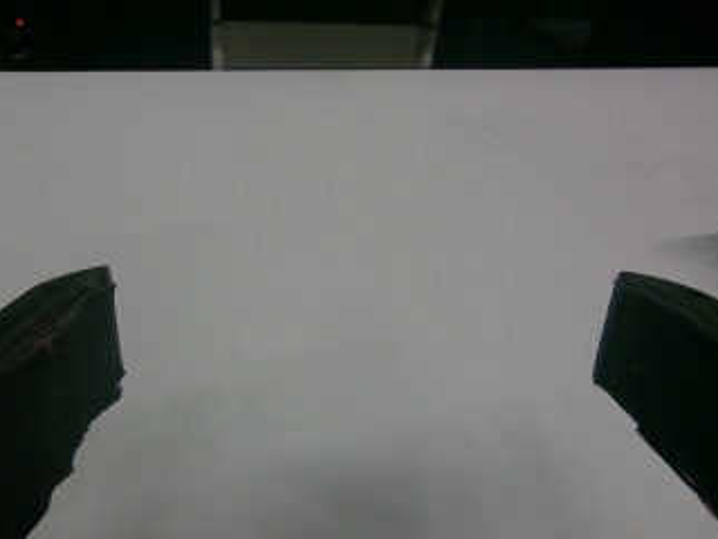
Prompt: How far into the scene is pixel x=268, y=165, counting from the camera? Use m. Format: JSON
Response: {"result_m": 0.275}

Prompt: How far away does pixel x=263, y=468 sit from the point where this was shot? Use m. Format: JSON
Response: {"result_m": 0.130}

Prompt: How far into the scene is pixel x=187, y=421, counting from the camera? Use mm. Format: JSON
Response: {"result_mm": 138}

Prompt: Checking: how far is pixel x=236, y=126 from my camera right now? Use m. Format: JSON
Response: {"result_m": 0.312}

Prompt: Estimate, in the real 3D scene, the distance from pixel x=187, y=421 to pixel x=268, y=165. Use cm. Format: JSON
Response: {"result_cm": 17.2}

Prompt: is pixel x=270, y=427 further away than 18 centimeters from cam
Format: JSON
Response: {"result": false}

